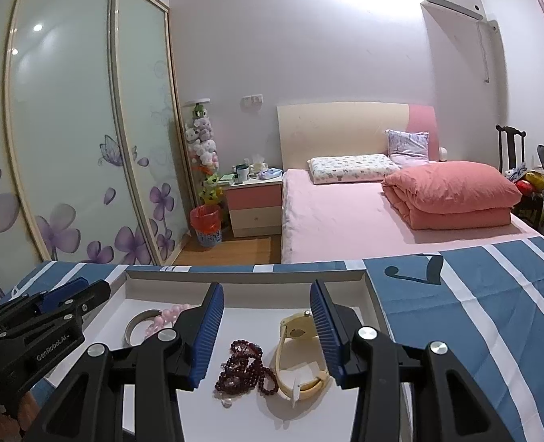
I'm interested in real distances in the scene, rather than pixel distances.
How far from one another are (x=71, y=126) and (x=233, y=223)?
1.431 m

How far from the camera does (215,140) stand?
2083 mm

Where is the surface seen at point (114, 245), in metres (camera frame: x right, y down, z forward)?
(-0.885, 0.137, 1.186)

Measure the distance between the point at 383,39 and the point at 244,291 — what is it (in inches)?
94.50

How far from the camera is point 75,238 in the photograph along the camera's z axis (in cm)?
88.9

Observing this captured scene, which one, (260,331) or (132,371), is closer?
(132,371)

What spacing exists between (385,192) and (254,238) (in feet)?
3.605

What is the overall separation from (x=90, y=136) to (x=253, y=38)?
5.113ft

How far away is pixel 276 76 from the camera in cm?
184.3

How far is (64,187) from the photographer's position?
82.9 cm

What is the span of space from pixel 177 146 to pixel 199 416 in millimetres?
2184

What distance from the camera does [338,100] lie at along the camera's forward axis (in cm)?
188.4

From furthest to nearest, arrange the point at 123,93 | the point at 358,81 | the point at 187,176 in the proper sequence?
the point at 187,176
the point at 358,81
the point at 123,93

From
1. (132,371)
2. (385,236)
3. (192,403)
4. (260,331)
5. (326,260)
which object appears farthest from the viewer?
(385,236)

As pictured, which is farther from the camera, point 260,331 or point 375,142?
point 375,142

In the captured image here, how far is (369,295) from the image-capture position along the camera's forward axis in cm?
24.2

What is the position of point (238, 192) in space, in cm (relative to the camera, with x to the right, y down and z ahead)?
(-26.2, -22.2, 191.4)

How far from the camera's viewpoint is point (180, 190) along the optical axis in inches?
81.03

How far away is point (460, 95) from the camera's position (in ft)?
5.539

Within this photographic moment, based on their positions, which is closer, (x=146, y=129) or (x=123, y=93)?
(x=123, y=93)

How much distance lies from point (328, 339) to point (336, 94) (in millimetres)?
2170

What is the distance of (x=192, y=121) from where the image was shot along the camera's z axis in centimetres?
190.8

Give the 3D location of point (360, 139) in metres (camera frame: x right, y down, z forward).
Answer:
(0.746, -0.692, 1.923)
